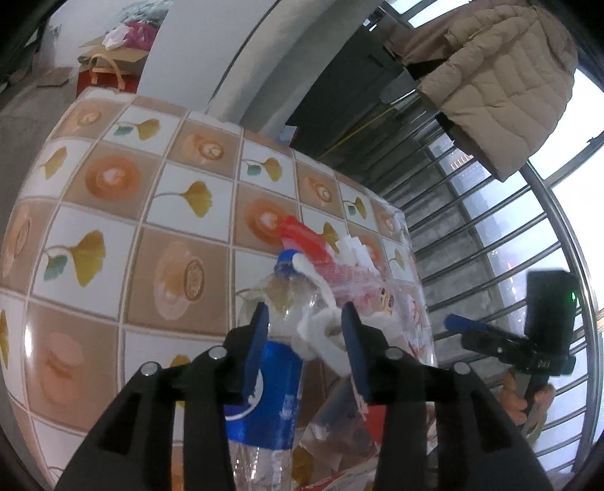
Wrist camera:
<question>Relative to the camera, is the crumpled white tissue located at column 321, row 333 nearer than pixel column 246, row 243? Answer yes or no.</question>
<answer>Yes.</answer>
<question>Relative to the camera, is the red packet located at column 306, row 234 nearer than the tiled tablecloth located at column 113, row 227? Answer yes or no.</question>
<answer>No.</answer>
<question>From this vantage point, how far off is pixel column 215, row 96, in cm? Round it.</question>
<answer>60cm.</answer>
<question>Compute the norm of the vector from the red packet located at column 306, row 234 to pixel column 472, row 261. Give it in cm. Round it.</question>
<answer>106cm.</answer>
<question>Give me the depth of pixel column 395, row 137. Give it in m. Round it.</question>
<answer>1.41m.</answer>
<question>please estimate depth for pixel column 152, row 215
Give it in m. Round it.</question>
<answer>0.20m.</answer>
